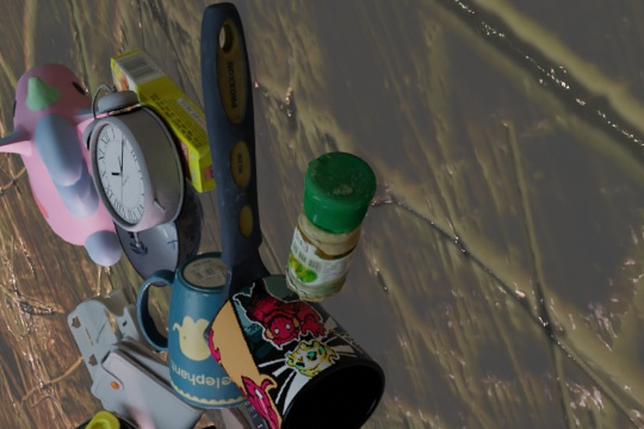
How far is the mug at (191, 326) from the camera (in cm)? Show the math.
Endpoints: (198, 254), (219, 409)
Real span ≈ 12.5 cm
Apparent span = √((219 − 198)² + (409 − 254)²) = 156 px
Focal length ≈ 1090 px
Depth = focal length × real span / apparent span = 1090 × 12.5 / 156 = 87.3 cm
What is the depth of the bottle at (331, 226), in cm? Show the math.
Endpoints: (346, 152), (316, 302)
Real span ≈ 9.5 cm
Apparent span = √((346 − 316)² + (302 − 152)²) = 153 px
Depth = focal length × real span / apparent span = 1090 × 9.5 / 153 = 67.7 cm
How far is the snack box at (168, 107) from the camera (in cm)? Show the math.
Endpoints: (113, 57), (215, 187)
Real span ≈ 13.0 cm
Apparent span = √((215 − 113)² + (187 − 57)²) = 165 px
Depth = focal length × real span / apparent span = 1090 × 13.0 / 165 = 85.9 cm
